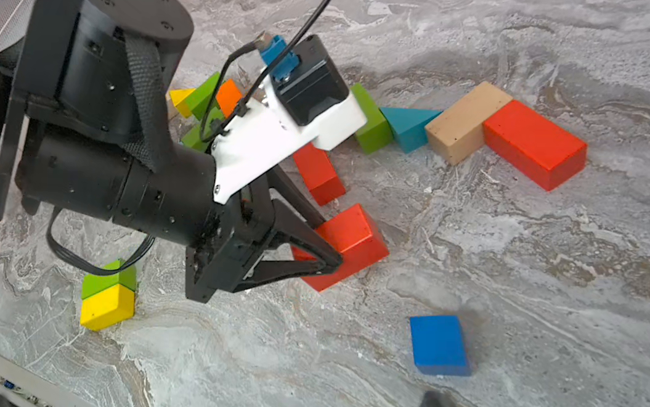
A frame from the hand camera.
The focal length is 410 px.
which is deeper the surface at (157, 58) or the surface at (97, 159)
the surface at (97, 159)

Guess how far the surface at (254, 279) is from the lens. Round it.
27 centimetres

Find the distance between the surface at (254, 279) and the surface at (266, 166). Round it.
8 centimetres

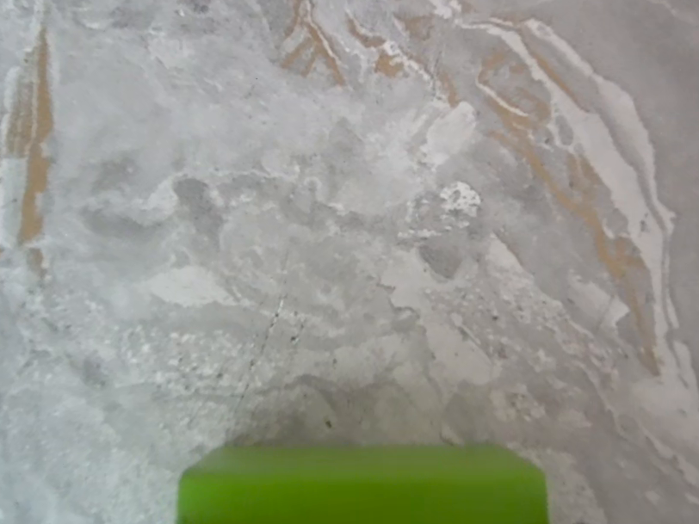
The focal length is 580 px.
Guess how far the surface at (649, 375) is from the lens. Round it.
13 centimetres

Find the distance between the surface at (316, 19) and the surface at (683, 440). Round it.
12 centimetres

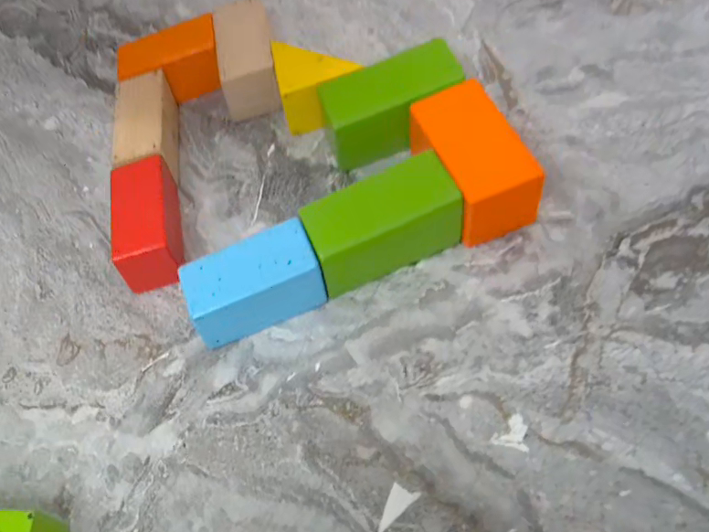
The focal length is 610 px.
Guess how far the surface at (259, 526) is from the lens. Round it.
23 centimetres

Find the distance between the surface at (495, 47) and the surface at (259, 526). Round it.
25 centimetres

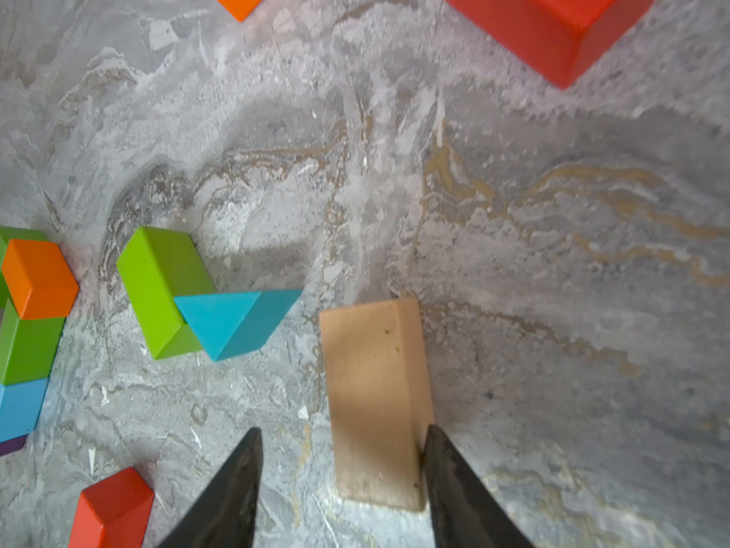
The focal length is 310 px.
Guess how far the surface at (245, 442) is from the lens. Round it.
8 centimetres

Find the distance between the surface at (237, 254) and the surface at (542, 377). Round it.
15 centimetres

